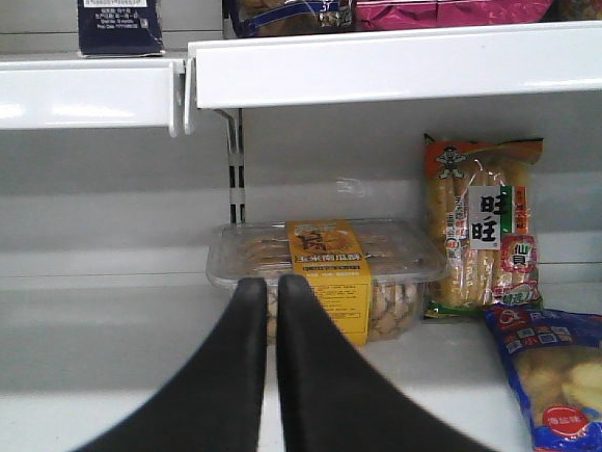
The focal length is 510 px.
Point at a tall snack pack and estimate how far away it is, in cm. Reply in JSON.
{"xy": [479, 191], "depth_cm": 56.2}
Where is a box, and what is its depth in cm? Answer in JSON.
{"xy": [402, 260], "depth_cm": 50.9}
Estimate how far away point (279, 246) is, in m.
0.548
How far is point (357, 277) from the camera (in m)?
0.476
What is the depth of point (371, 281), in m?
0.478
